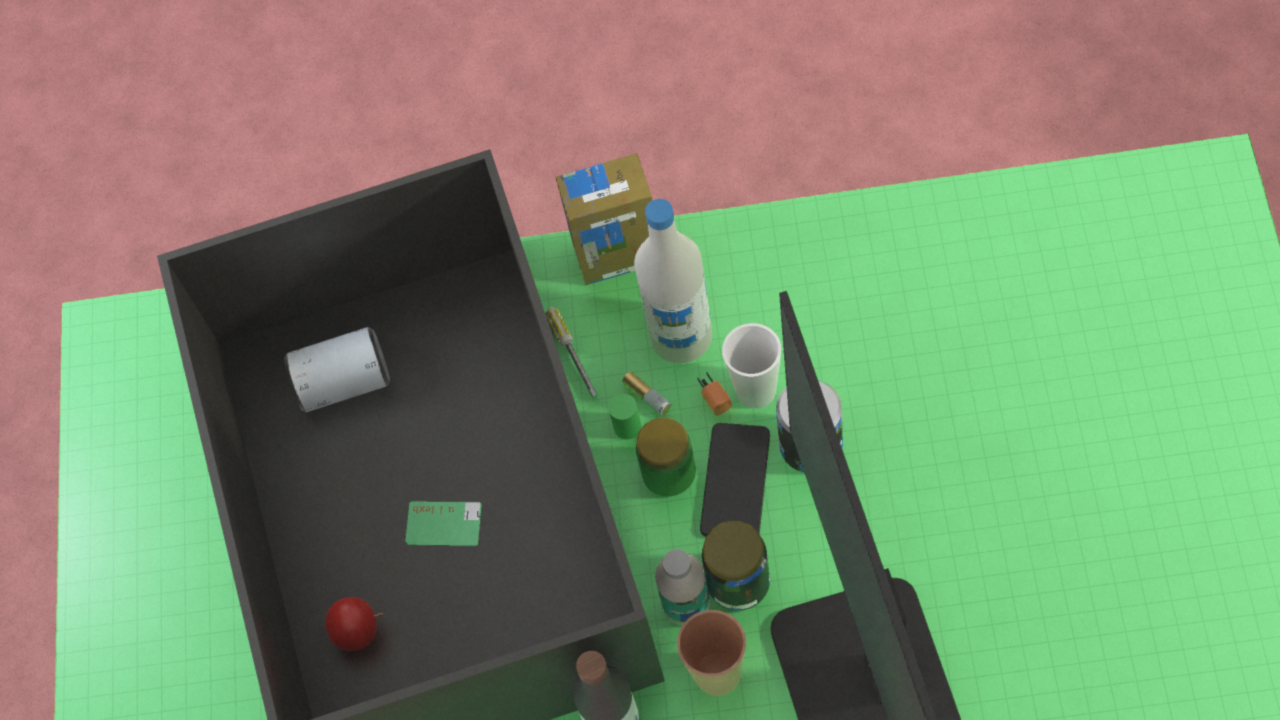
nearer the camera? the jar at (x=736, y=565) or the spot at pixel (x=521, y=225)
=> The jar at (x=736, y=565)
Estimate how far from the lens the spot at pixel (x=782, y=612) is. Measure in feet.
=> Around 7.7 ft
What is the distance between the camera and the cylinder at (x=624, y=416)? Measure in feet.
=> Around 7.9 ft
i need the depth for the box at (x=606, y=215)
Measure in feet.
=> Around 8.0 ft
